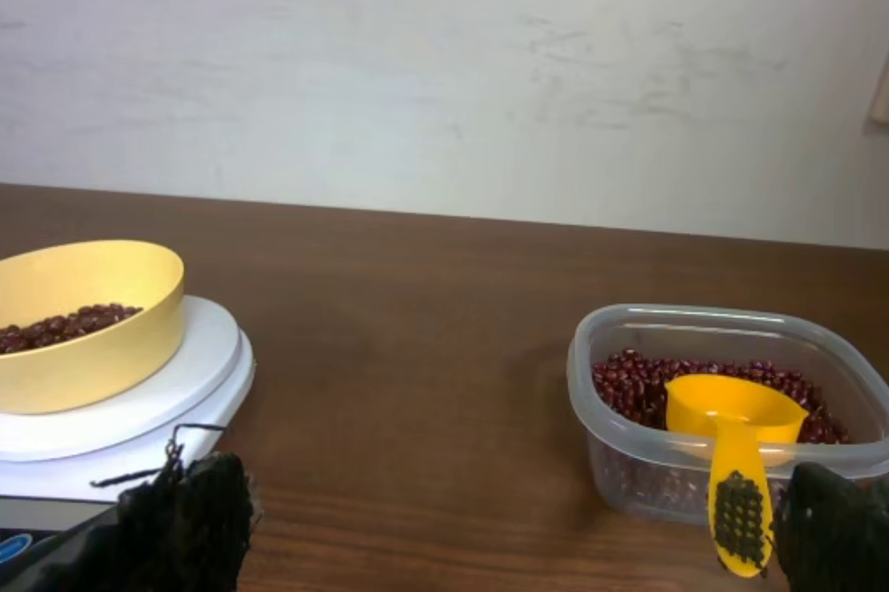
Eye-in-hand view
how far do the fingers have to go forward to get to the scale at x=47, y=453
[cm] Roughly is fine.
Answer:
About 14 centimetres
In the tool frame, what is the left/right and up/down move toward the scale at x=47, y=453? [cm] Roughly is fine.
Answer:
Left: 23 centimetres and down: 12 centimetres
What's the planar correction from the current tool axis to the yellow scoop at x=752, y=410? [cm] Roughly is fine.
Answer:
Right: 12 centimetres and down: 11 centimetres
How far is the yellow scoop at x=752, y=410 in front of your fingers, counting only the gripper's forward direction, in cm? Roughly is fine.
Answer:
About 17 centimetres
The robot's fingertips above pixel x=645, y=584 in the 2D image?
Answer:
Yes
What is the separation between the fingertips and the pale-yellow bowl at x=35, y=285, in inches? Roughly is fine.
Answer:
About 15 inches
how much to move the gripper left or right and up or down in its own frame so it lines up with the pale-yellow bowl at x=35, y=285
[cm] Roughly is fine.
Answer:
Left: 29 centimetres and down: 7 centimetres
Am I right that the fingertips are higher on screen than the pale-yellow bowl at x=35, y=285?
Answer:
No
